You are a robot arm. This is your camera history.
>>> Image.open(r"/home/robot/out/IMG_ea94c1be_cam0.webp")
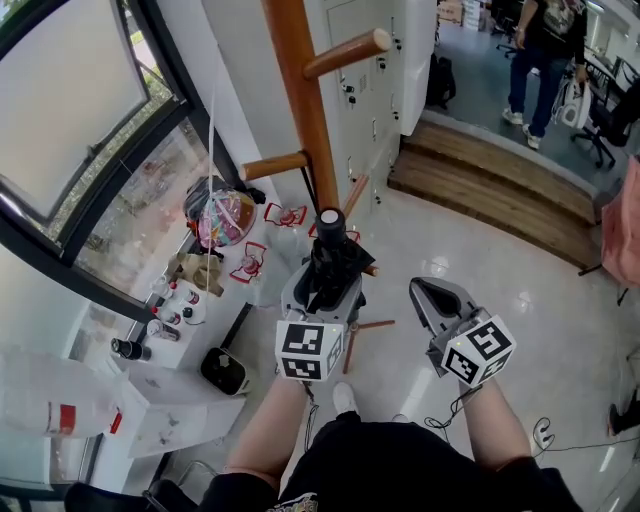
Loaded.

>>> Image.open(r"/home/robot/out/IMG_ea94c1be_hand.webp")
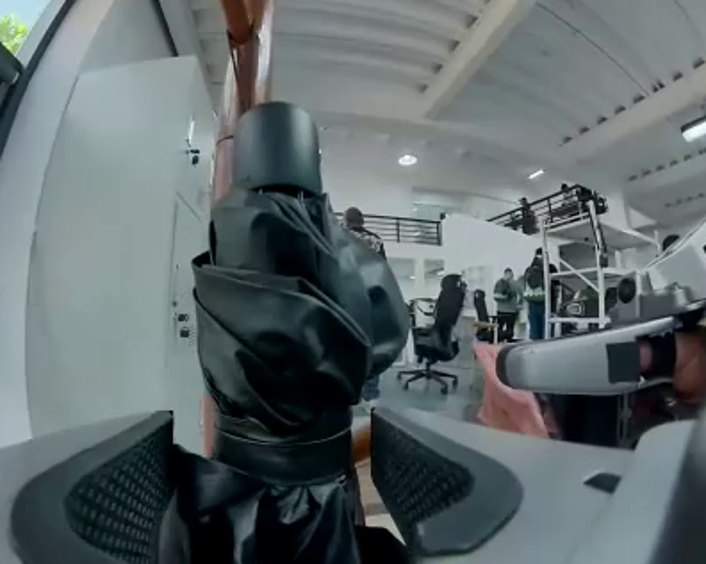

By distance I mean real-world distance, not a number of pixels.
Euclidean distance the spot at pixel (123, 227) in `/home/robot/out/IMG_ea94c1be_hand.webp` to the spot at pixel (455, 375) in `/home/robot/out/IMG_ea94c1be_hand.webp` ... 3.13 m
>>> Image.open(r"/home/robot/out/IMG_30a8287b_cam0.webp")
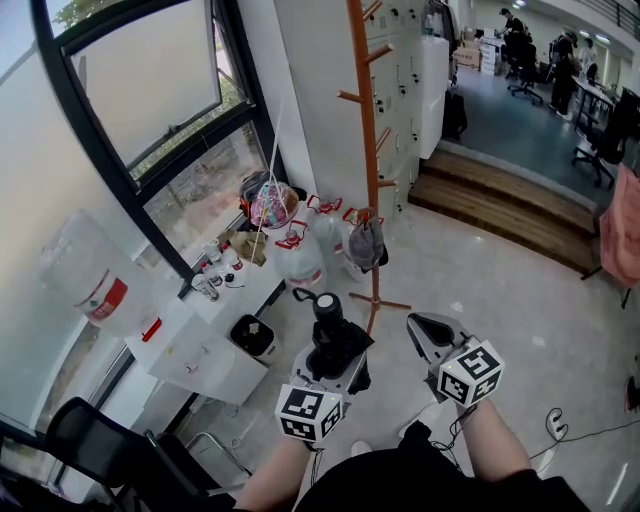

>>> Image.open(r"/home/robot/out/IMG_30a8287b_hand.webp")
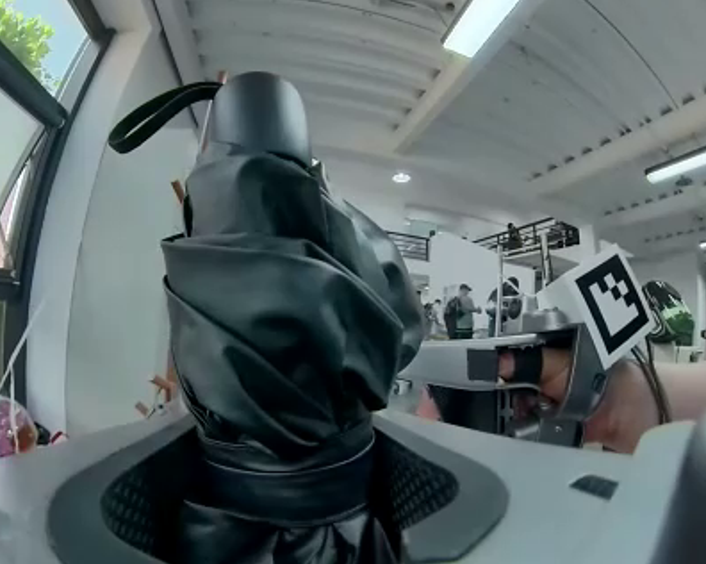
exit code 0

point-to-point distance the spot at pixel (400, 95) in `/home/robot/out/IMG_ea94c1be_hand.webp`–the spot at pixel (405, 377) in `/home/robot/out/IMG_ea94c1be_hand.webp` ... 2.81 m
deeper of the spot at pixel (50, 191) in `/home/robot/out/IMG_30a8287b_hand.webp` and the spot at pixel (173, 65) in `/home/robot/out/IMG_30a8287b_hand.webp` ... the spot at pixel (173, 65) in `/home/robot/out/IMG_30a8287b_hand.webp`
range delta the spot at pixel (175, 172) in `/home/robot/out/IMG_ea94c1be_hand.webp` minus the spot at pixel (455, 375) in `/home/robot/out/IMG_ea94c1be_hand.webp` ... -2.37 m
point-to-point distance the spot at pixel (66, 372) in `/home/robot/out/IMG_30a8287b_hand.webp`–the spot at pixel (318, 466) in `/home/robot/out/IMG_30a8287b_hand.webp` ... 1.29 m
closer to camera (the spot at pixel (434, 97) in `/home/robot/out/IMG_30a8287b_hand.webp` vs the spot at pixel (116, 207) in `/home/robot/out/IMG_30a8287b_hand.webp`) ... the spot at pixel (116, 207) in `/home/robot/out/IMG_30a8287b_hand.webp`
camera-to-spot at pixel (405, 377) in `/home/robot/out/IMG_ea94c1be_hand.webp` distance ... 3.07 m
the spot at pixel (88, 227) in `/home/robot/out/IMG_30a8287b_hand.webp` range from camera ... 0.74 m
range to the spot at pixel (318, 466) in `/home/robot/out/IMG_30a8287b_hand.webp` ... 0.08 m
